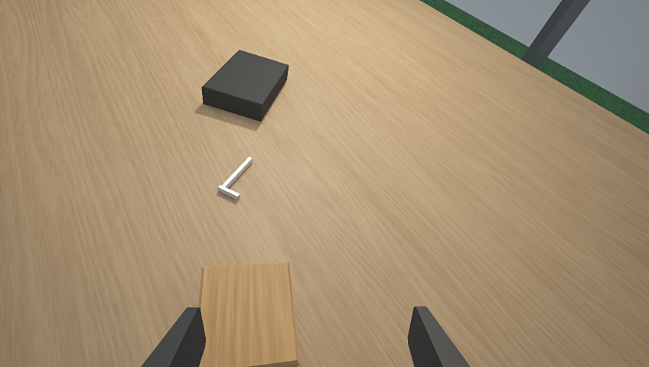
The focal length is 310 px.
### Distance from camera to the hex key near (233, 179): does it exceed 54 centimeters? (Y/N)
N.

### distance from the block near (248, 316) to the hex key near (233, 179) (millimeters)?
123 millimeters.

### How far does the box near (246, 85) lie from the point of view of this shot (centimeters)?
31.9 centimeters.

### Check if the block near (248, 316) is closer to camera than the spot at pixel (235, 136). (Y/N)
Y.

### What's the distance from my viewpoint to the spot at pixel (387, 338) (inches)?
7.8 inches.

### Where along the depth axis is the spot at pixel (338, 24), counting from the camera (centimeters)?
54.5 centimeters.

